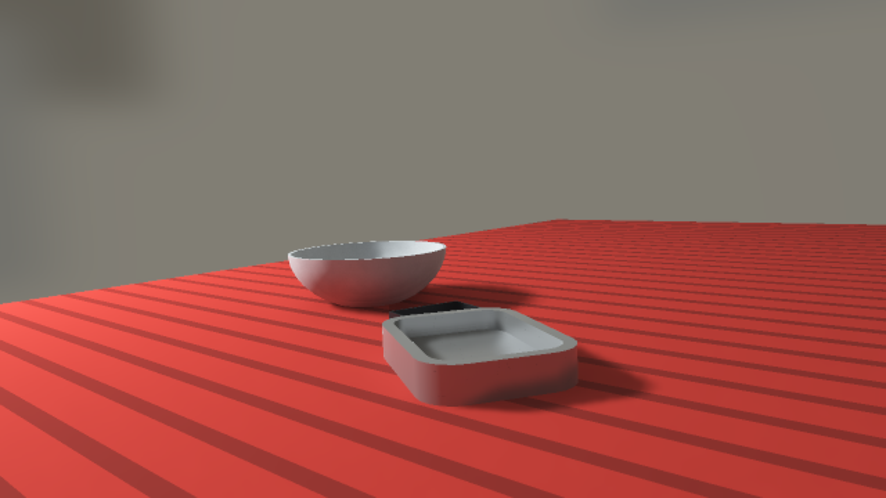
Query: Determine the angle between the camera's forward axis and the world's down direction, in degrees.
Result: 83 deg
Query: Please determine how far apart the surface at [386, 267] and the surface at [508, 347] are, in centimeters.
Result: 18.8 cm
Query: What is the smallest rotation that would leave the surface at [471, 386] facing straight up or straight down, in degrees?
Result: 90 deg
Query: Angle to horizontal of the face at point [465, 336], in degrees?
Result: 2 deg
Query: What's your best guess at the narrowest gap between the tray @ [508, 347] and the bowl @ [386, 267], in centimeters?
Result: 11.7 cm
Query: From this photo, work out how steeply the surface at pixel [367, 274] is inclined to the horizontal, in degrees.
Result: 69 deg
